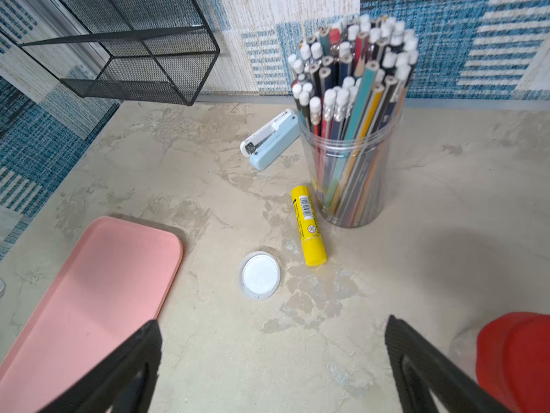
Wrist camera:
If the arm must stay on the far side of the red lid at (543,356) from the stapler, which side of the red lid should it be on, left or right?
right
Supposing the image were spun a quarter turn four times, would the red lid lie to the left or right of the stapler?
right
Using a camera frame where z increases straight out from the lens, is the z value of the red lid smaller than that of the stapler?
yes
Does the stapler miss out on being the less distant of it and the red lid from the lens?
yes
